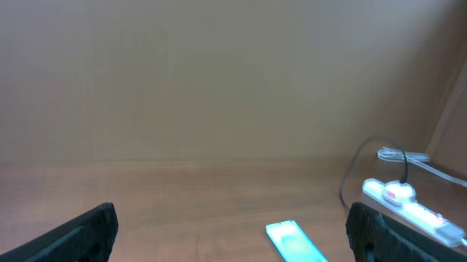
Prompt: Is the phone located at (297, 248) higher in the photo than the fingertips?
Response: No.

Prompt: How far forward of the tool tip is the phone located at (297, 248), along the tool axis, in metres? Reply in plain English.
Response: The approach-axis offset between the TCP and the phone located at (297, 248) is 0.209 meters.

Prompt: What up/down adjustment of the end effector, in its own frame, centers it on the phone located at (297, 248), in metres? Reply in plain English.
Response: To bring the jaws onto the phone located at (297, 248) vertically in the wrist view, the gripper should travel 0.293 meters down.

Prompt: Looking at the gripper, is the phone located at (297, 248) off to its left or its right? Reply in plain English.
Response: The phone located at (297, 248) is positioned to the gripper's right.

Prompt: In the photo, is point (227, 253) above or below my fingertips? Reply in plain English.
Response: In the photo, point (227, 253) is below the fingertips.

